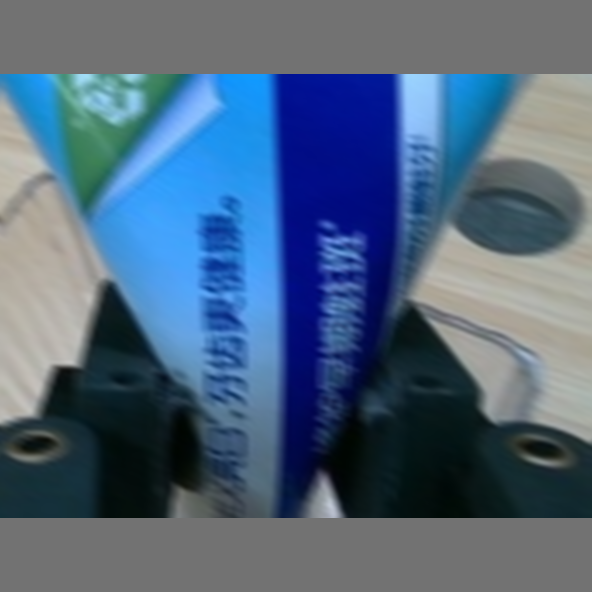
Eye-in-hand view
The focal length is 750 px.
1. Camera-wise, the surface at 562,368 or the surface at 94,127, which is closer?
surface at 94,127
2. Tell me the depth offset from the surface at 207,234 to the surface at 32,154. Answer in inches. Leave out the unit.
10.3
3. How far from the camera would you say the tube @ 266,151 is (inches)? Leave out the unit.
2.7
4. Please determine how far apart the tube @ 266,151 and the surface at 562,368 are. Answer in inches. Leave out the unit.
8.4
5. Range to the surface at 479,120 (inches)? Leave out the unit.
2.9
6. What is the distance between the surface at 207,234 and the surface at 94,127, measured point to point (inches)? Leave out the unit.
0.6
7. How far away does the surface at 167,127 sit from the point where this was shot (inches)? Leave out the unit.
2.7
